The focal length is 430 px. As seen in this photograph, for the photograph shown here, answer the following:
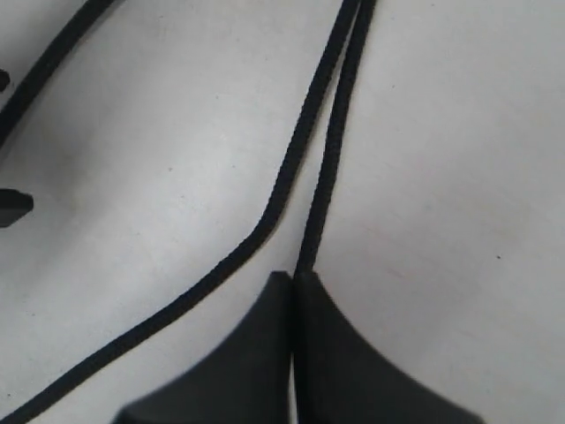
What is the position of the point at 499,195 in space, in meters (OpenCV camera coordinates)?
(0.087, 0.000, 0.175)

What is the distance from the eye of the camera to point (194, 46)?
180 mm

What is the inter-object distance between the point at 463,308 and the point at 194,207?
4.52 inches

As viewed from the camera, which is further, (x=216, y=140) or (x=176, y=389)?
(x=216, y=140)

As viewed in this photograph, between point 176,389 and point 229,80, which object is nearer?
point 176,389

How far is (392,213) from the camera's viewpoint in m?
0.176

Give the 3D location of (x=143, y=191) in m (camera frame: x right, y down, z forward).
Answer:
(-0.056, -0.001, 0.178)

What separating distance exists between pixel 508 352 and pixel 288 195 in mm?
106

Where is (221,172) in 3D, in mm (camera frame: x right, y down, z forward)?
(-25, -9, 178)

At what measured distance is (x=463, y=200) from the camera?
17.6 cm

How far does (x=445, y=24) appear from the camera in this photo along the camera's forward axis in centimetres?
17.9

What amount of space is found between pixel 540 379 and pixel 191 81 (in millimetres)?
183

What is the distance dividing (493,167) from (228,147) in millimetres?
107

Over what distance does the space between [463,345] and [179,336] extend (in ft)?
0.368

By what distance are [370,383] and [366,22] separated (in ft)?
0.495

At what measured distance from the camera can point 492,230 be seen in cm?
17.5

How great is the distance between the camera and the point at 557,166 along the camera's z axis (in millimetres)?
175

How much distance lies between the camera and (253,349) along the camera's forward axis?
7.7cm

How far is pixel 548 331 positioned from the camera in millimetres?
173

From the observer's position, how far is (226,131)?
17.8 cm

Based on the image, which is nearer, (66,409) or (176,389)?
(176,389)
